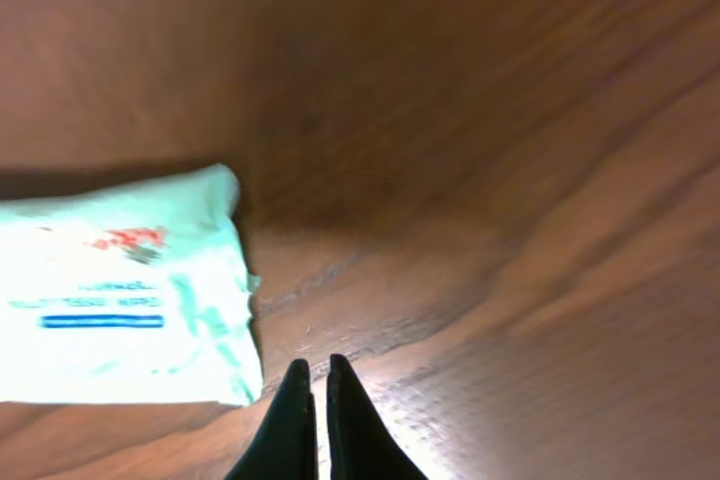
Input: In order to align with the mint pouch at pixel (67, 299), should the arm translate left or right? Answer in JSON.
Output: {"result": "left"}
Input: Along the gripper's forward direction, how far do the fingertips have left to the mint pouch at pixel (67, 299) (meters)? Answer in JSON.
Output: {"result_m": 0.049}
